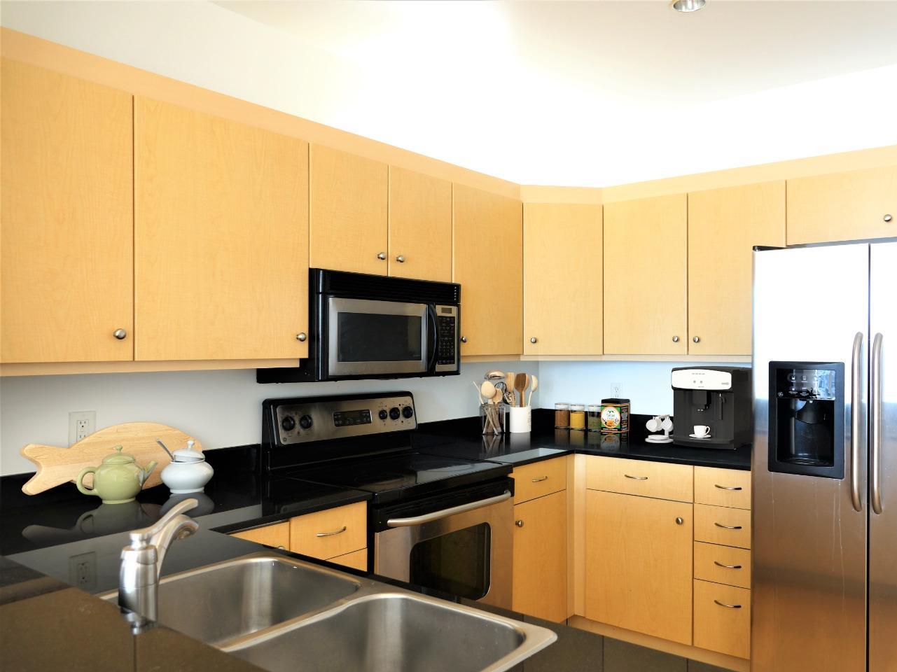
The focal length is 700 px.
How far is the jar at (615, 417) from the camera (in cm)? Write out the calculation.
Edges: (614, 397), (614, 433)
True size ≈ 20.2 cm
Apparent size = 433 - 397 = 36 px
Distance = focal length · true size / apparent size = 700 · 20.2 / 36 = 392.8 cm
